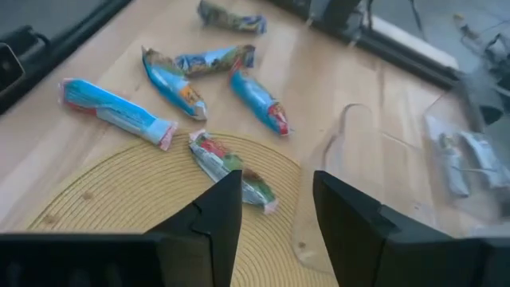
Q: Required end-effector translation to the wrapper seen at (91, 100) (cm)? Return JSON. Count left and down and forward as positive.
A: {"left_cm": 18.5, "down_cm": -0.2, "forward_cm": 17.7}
